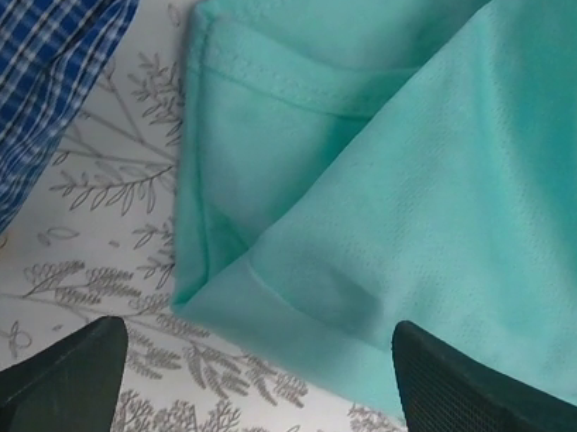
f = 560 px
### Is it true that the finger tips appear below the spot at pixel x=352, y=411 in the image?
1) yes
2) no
2) no

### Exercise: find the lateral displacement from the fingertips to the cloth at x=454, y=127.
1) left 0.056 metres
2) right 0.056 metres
2) right 0.056 metres

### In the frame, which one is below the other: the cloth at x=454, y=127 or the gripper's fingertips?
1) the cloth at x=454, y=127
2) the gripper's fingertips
2) the gripper's fingertips

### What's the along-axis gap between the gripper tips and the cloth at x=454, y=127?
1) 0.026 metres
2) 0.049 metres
2) 0.049 metres

